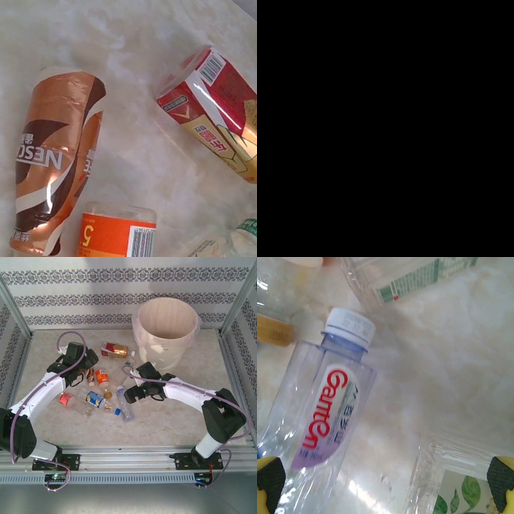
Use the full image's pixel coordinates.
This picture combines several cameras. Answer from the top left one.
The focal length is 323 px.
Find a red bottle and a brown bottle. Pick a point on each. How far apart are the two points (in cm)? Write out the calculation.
Red bottle: at (230, 127), depth: about 29.5 cm
Brown bottle: at (54, 177), depth: about 22.4 cm
Offset in the image plane: about 15.4 cm
Depth offset = 29.5 - 22.4 = 7.1 cm
Distance = sqrt(offset in the image plane^2 + depth offset^2) = sqrt(15.4^2 + 7.1^2) = 17.0 cm
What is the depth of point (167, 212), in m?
0.313
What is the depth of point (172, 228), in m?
0.311
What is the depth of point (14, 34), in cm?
29.3
